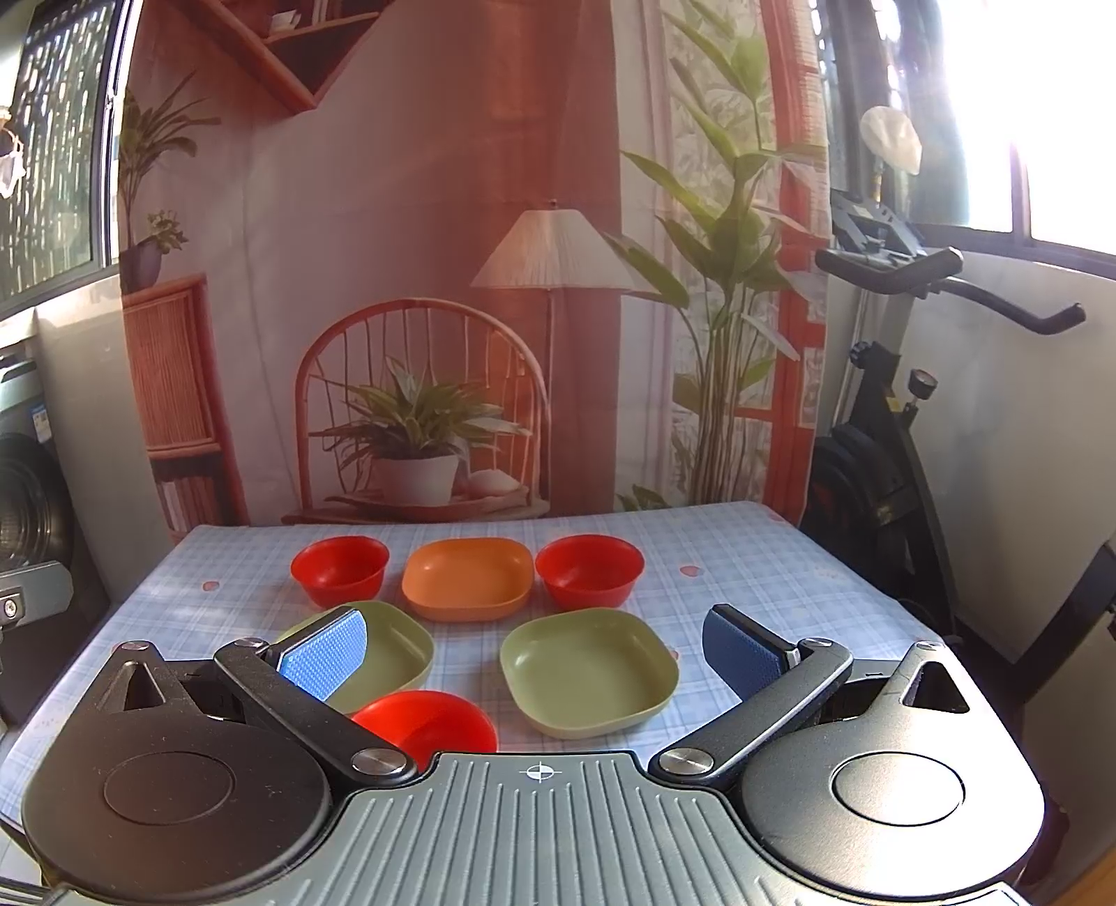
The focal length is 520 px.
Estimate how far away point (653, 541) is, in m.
0.688
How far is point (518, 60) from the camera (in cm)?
58.7
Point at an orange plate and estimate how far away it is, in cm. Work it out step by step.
Position in the image: (467, 577)
Edge pixels: (401, 582), (534, 578)
Span in pixels = √((534 − 401)² + (582 − 578)²) = 133 px
Actual span ≈ 15.0 cm
Depth = focal length × actual span ÷ span in pixels = 520 × 15.0 ÷ 133 = 58.6 cm
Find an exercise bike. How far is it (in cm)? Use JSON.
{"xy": [885, 447], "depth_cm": 79.7}
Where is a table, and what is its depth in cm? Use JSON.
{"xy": [801, 593], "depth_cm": 55.3}
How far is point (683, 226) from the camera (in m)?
0.713
